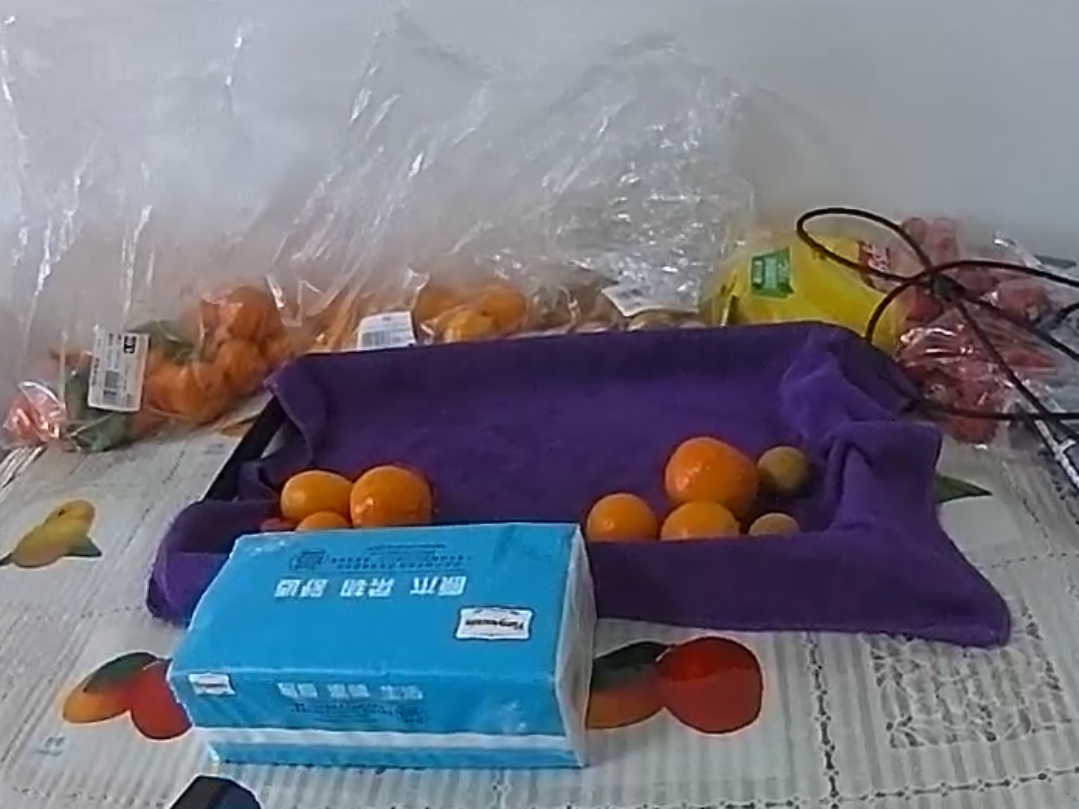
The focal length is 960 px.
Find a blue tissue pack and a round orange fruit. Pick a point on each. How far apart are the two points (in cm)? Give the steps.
Blue tissue pack: at (434, 648), depth ≈ 32.7 cm
Round orange fruit: at (710, 473), depth ≈ 44.0 cm
Offset across the image ≈ 12.0 cm
Depth offset = 44.0 − 32.7 = 11.3 cm
Total distance = √(offset across the image² + depth offset²) = √(12.0² + 11.3²) = 16.5 cm
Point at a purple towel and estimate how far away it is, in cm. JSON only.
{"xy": [529, 423], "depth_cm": 55.2}
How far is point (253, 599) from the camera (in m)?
0.350
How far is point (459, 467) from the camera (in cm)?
52.0
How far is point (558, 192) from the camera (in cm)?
57.1
